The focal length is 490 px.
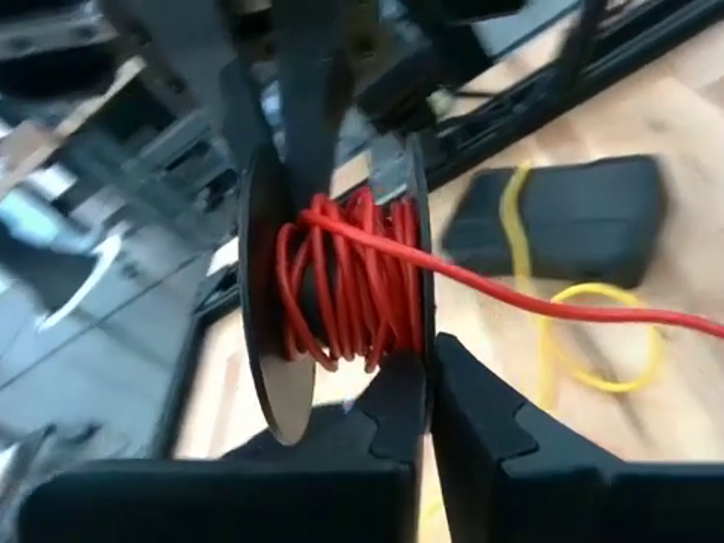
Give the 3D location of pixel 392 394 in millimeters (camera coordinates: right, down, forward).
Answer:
(5, 19, 75)

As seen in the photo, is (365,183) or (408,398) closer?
(408,398)

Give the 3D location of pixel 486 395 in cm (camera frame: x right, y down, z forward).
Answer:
(1.9, 1.9, 7.4)

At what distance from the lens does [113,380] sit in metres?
2.712

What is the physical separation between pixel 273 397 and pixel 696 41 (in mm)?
499

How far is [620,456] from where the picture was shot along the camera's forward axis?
25.3cm

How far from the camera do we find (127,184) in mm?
2452

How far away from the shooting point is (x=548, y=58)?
0.546m

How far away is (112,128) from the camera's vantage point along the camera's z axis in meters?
2.324

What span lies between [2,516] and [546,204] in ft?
9.518

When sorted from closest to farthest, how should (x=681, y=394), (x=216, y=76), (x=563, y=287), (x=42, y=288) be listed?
(x=216, y=76) < (x=681, y=394) < (x=563, y=287) < (x=42, y=288)

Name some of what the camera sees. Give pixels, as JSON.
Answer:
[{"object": "red cord", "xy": [344, 278]}]

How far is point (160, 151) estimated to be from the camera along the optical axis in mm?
2351

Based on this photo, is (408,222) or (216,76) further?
(216,76)

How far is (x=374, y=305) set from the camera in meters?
0.102

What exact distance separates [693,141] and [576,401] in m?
0.222

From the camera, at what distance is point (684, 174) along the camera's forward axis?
33.9 cm

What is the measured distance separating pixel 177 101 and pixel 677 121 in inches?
15.36
